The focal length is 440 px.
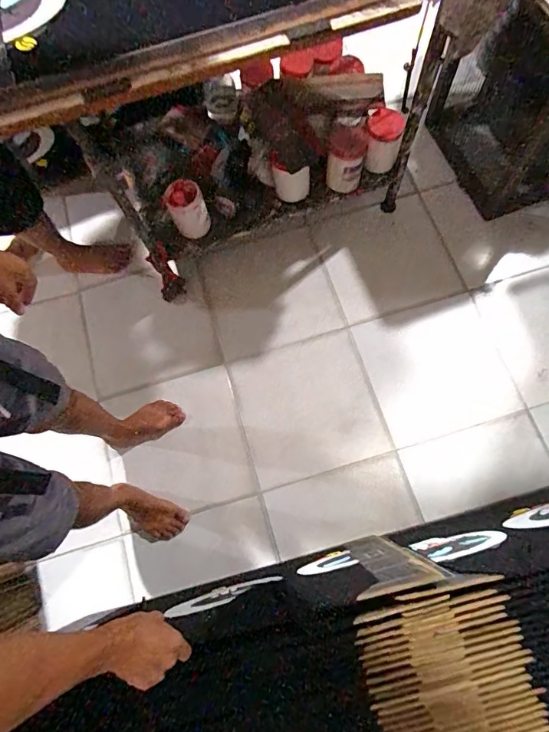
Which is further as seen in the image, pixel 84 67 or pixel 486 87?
pixel 486 87

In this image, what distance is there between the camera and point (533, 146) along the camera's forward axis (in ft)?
4.964

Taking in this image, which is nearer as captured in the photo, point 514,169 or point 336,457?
point 336,457

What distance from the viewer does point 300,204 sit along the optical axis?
1349 millimetres

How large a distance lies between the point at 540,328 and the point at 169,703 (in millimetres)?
1352

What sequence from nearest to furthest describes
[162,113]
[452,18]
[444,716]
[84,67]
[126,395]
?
[444,716], [84,67], [452,18], [126,395], [162,113]

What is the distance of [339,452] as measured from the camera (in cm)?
127.5

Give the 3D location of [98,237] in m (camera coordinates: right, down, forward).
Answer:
(-0.615, -0.450, 1.542)

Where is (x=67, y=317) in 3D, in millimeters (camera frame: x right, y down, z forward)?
(-684, -159, 1457)

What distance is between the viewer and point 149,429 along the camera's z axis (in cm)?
128.7

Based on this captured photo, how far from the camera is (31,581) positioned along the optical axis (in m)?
1.186

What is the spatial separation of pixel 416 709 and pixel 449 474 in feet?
2.376

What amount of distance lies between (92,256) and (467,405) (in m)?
1.316

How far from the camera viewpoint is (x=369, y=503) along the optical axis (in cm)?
121.0

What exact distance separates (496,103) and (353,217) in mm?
615

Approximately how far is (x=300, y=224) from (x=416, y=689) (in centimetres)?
131.6

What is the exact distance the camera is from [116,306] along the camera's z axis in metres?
1.500

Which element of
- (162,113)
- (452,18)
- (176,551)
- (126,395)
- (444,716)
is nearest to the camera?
(444,716)

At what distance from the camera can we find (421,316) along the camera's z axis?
1.393 metres

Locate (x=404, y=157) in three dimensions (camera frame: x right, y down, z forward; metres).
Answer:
(0.381, -0.611, 1.292)

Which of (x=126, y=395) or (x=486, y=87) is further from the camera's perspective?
(x=486, y=87)

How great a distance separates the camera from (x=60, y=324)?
1.436 m

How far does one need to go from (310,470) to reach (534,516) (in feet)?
1.827
